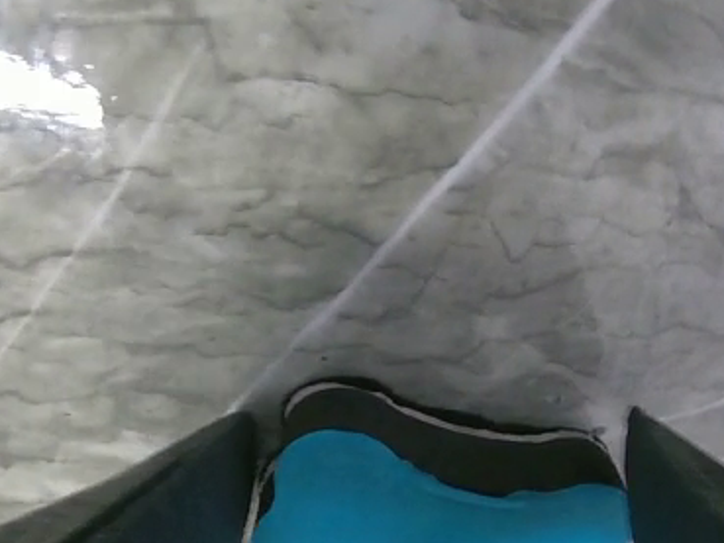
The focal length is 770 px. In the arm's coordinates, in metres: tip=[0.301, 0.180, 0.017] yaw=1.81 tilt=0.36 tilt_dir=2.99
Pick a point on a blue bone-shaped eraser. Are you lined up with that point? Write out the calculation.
Blue bone-shaped eraser: at (428, 526)
Going straight down, the gripper lands at: (435, 430)
Gap right in the picture ≈ -0.004 m
Gap up in the picture ≈ -0.010 m
Picture right, in the arm's axes = (cos(yaw), sin(yaw)) = (cos(1.81), sin(1.81)) = (-0.237, 0.972)
Picture up, in the arm's axes = (-sin(yaw), cos(yaw)) = (-0.972, -0.237)
Move = gap right × picture right + gap up × picture up = -0.004 × (-0.237, 0.972) + (-0.010) × (-0.972, -0.237) = (0.011, -0.002) m
Target = tip + move = (0.301, 0.180) + (0.011, -0.002) = (0.312, 0.178) m
Distance to move = √(0.011² + (-0.002)²) = 0.011 m
Lined up (within 0.02 m)? 0.011 < 0.02, so yes
